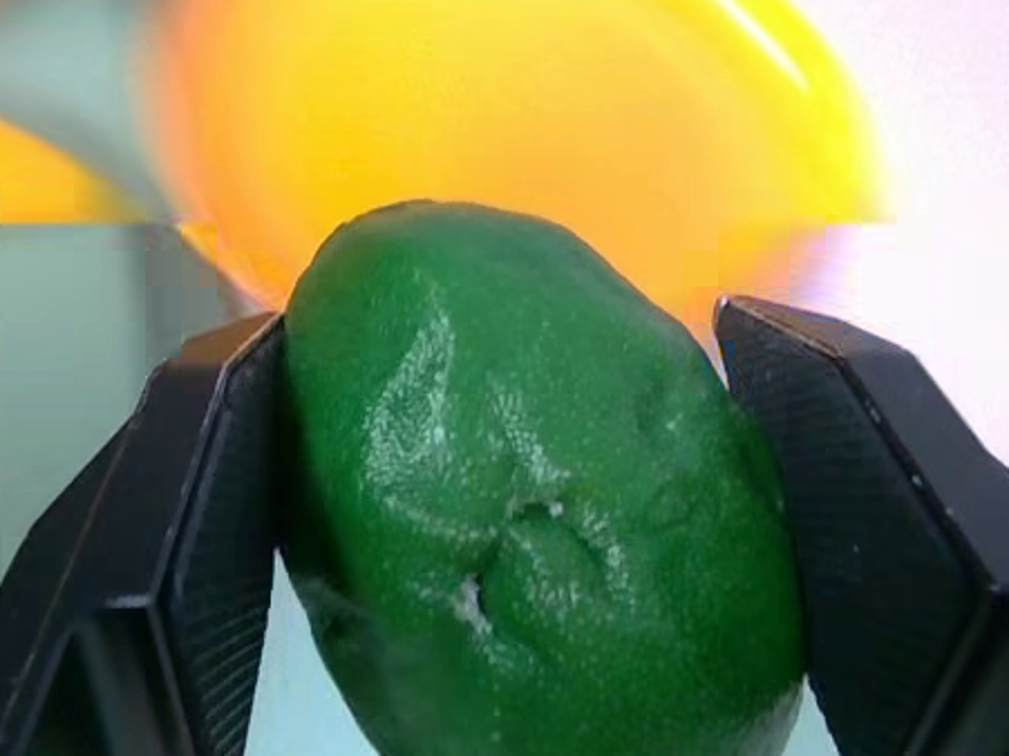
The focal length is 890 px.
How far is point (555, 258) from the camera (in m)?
0.087
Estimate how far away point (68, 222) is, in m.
0.207
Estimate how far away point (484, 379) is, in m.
0.074
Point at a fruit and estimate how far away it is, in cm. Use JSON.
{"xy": [533, 513], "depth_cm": 7.0}
